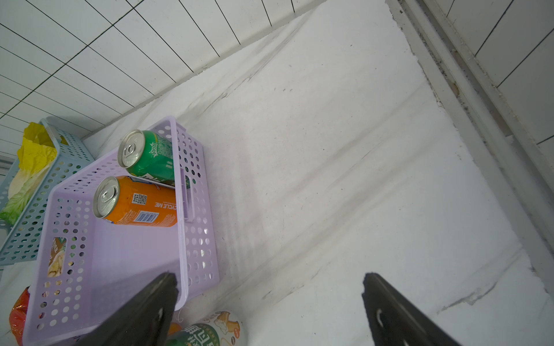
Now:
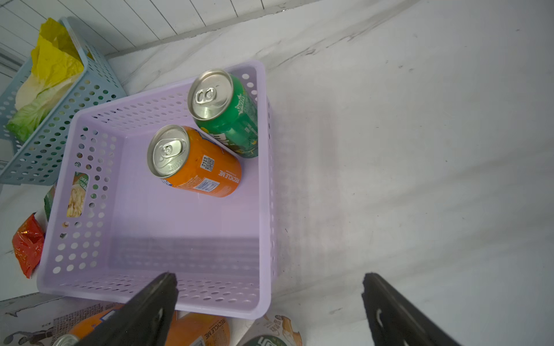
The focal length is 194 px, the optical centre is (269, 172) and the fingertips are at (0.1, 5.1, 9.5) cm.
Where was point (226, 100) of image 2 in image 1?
[141, 149]
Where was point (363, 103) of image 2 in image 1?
[264, 123]
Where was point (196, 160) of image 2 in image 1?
[127, 198]
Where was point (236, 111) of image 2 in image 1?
[150, 155]
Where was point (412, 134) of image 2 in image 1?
[299, 136]
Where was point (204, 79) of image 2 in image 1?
[128, 138]
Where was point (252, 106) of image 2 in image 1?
[169, 148]
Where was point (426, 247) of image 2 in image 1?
[321, 219]
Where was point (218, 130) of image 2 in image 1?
[142, 171]
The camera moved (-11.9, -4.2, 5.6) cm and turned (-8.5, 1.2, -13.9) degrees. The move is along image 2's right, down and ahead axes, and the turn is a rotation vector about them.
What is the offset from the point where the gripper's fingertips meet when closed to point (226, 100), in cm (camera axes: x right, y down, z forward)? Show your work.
Match in image 1: (141, 149)
Lens distortion: small
With the camera's turn undone = (141, 149) rotated by (8.5, -1.2, 13.9) degrees = (143, 86)
Parallax in x = 143 - 226 = -83 px
Pixels from centre = 143 - 269 = -126 px
Depth = (focal length * move right - pixels from centre * move ahead) / parallax = (194 * (-11.9) - (-126) * 5.6) / (-83) = (-2308.6 - (-705.6)) / (-83) = -1603 / (-83) = 19.3 cm
Right of the camera: about -4.3 cm
Down from the camera: about -6.7 cm
From the fingertips = (right, down, depth) - fingertips = (-4.3, -6.7, 19.3) - (0.1, 5.1, 9.5) = (-4.4, -11.8, 9.8) cm
Between the fingers? no
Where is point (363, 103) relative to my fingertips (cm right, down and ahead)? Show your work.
Match in image 1: (264, 123)
Lens distortion: small
With the camera's turn undone = (264, 123) rotated by (8.5, -1.2, 13.9) degrees = (276, 91)
Parallax in x = 276 - 363 = -87 px
Pixels from centre = 276 - 269 = 7 px
Depth = (focal length * move right - pixels from centre * move ahead) / parallax = (194 * (-11.9) - 7 * 5.6) / (-87) = (-2308.6 - 39.2) / (-87) = -2347.8 / (-87) = 27.0 cm
Right of the camera: about 13.1 cm
Down from the camera: about -9.0 cm
From the fingertips = (right, down, depth) - fingertips = (13.1, -9.0, 27.0) - (0.1, 5.1, 9.5) = (13.0, -14.1, 17.5) cm
Between the fingers? no
